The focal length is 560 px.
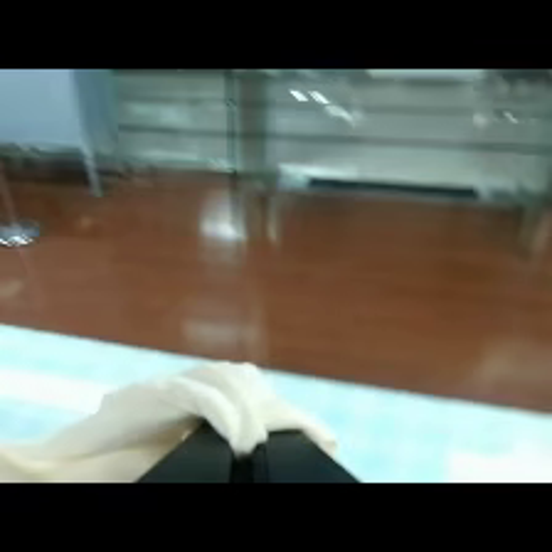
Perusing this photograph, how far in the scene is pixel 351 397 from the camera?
92.7 centimetres

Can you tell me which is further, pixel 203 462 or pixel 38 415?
pixel 38 415

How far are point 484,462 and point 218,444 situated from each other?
0.778 meters

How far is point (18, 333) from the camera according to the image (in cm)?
114.9

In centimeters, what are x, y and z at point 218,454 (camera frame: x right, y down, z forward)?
(-0.6, 3.9, 15.0)

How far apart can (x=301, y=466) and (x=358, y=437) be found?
2.499 feet

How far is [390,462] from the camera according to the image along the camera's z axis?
829 mm

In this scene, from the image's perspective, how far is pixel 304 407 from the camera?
919mm

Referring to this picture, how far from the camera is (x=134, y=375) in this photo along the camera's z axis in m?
1.019

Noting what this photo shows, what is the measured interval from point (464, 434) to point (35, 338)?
80.7 cm

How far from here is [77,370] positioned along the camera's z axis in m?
1.042

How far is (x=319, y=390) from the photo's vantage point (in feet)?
3.102

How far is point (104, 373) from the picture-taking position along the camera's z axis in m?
1.029

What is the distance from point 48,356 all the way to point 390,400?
63.9 centimetres

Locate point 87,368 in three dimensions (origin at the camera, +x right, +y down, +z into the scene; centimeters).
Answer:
(-28.2, 11.4, 104.6)

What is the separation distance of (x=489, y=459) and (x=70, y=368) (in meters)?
0.723

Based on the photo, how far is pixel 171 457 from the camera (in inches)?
5.73

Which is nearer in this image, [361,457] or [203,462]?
[203,462]

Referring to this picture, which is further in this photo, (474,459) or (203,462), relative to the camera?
(474,459)

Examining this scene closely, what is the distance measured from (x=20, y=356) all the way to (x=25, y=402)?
0.134 m

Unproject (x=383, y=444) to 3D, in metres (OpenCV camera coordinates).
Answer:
(0.217, 0.209, 0.853)
